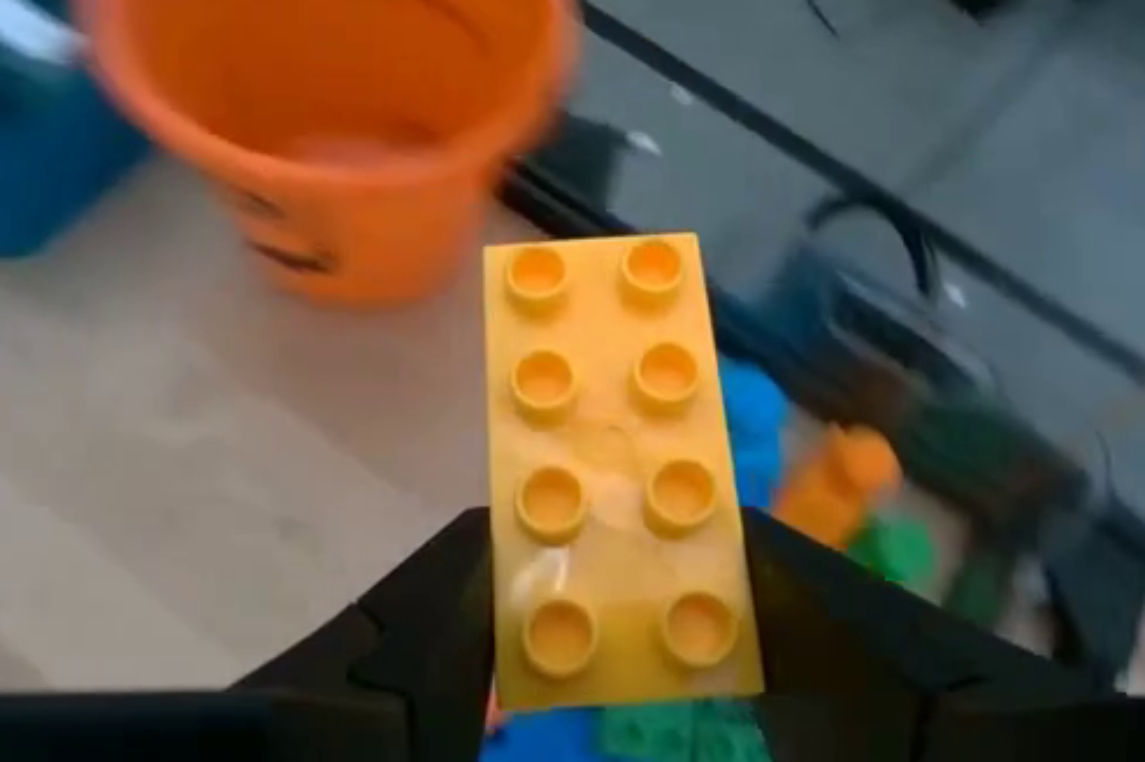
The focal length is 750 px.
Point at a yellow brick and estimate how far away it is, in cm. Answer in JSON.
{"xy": [616, 463], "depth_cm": 9.8}
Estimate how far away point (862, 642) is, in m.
0.07
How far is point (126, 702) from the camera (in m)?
0.03
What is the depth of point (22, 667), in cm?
28.7
